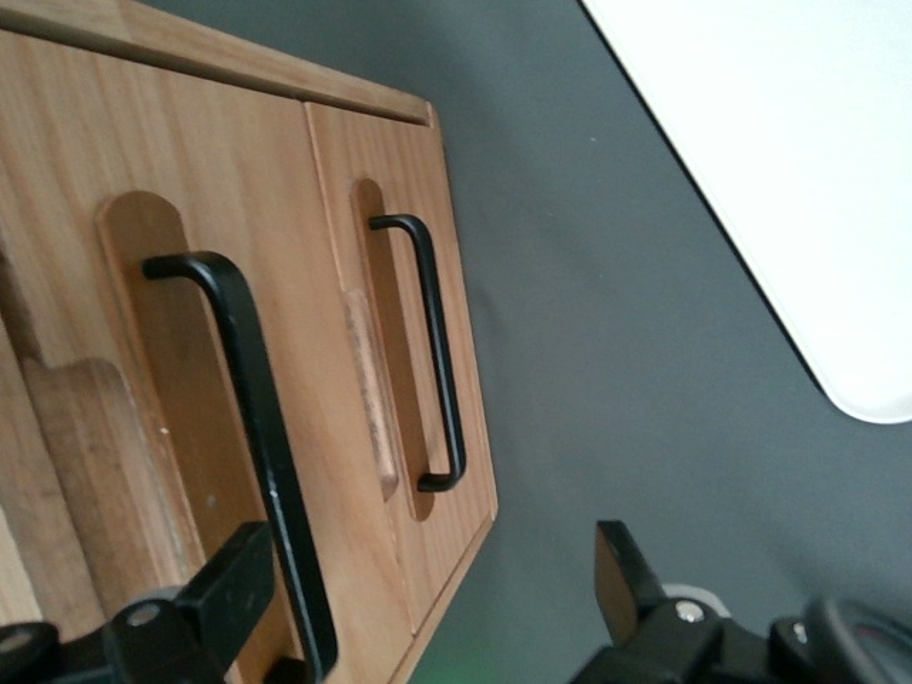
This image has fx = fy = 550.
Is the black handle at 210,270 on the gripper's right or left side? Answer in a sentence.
Measured against the claw, the black handle at 210,270 lies left.
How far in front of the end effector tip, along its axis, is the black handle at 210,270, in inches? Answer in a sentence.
The along-axis distance from the fingertips to the black handle at 210,270 works out to 0.8in.
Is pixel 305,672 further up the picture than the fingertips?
No.
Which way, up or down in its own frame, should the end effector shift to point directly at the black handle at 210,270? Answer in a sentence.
In the end effector's frame, pointing straight at the black handle at 210,270 requires the gripper to move up.
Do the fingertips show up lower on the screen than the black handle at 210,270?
Yes.
